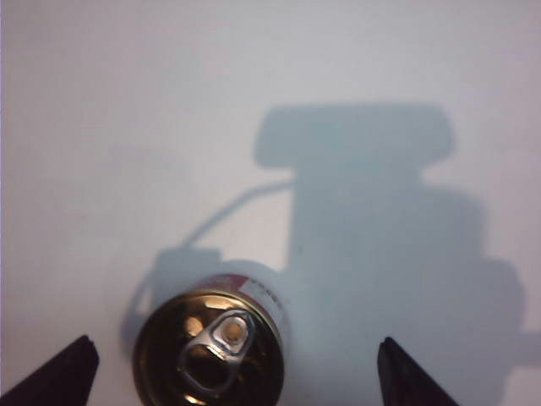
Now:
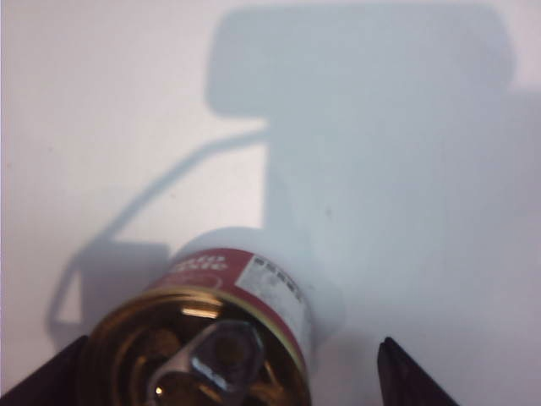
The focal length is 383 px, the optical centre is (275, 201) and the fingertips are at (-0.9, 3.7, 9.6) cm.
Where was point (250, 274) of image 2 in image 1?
[247, 286]
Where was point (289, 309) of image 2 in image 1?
[273, 310]
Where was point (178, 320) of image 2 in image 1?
[203, 311]
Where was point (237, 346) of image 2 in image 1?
[239, 327]
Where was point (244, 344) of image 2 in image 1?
[244, 326]
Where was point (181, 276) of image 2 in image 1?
[205, 285]
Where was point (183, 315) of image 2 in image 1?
[206, 307]
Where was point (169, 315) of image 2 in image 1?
[198, 307]
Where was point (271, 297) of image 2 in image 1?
[261, 301]
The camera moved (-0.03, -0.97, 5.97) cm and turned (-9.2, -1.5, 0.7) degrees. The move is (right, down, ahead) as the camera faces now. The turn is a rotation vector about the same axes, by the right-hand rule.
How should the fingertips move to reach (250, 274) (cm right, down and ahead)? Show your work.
Match in image 1: (247, 286)
Lens distortion: small
With the camera's turn undone = (247, 286) rotated by (9.2, 1.5, -0.7) degrees = (258, 223)
Disparity in y = 223 - 274 = -51 px
Pixels from centre = 223 - 201 = 22 px
Depth = (focal length · move down - pixels from centre · move ahead) / disparity = (383 · (-0.97) - 22 · 5.97) / (-51) = (-371.51 - 131.34) / (-51) = -502.85 / (-51) = 9.9 cm
Right of the camera = (x - centre x) · depth / focal length = (250 - 275) · 9.9 / 383 = -0.6 cm
Down from the camera = (y - centre y) · depth / focal length = (274 - 201) · 9.9 / 383 = 1.9 cm
Offset = (right, down, depth) - fingertips = (-0.6, 1.9, 9.9) - (-0.9, 3.7, 9.6) = (0.3, -1.8, 0.3) cm
Would the fingertips close on that exact spot? maybe
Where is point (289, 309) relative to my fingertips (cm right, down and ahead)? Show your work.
Match in image 1: (273, 310)
Lens distortion: small
With the camera's turn undone = (273, 310) rotated by (9.2, 1.5, -0.7) degrees = (284, 246)
Disparity in y = 246 - 309 = -63 px
Pixels from centre = 246 - 201 = 45 px
Depth = (focal length · move down - pixels from centre · move ahead) / disparity = (383 · (-0.97) - 45 · 5.97) / (-63) = (-371.51 - 268.65) / (-63) = -640.16 / (-63) = 10.2 cm
Right of the camera = (x - centre x) · depth / focal length = (289 - 275) · 10.2 / 383 = 0.4 cm
Down from the camera = (y - centre y) · depth / focal length = (309 - 201) · 10.2 / 383 = 2.9 cm
Offset = (right, down, depth) - fingertips = (0.4, 2.9, 10.2) - (-0.9, 3.7, 9.6) = (1.3, -0.8, 0.6) cm
Would the fingertips close on that exact spot? maybe
